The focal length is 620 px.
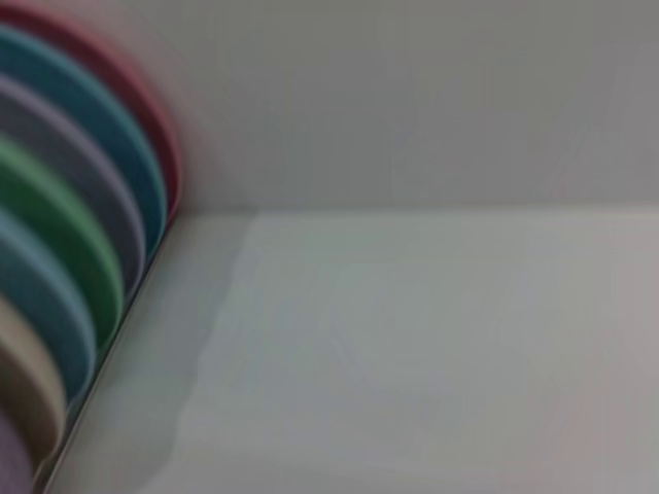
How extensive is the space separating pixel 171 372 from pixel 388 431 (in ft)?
0.456

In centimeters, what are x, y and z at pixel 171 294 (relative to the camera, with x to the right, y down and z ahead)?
(-11.3, 3.2, 42.9)

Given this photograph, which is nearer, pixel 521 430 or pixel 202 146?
pixel 521 430

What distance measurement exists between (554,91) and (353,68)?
11.5 cm

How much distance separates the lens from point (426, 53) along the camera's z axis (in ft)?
1.151

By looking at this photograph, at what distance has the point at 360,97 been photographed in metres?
0.383

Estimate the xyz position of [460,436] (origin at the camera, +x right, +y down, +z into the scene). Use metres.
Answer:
(0.062, 0.094, 0.314)

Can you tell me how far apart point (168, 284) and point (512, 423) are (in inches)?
9.77

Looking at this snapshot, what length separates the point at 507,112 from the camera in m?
0.373

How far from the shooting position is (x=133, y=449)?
13.65 inches

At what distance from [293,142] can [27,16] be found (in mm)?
168

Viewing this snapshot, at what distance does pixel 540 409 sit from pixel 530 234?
4.91 inches

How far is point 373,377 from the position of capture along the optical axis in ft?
1.126

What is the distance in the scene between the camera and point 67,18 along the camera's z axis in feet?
1.164

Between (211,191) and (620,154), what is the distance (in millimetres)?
282

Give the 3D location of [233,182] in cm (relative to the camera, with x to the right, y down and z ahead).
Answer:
(-7.6, -4.9, 46.0)

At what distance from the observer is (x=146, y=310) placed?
1.389 ft

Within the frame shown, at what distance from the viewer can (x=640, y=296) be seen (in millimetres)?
349

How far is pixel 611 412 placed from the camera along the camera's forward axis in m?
0.307
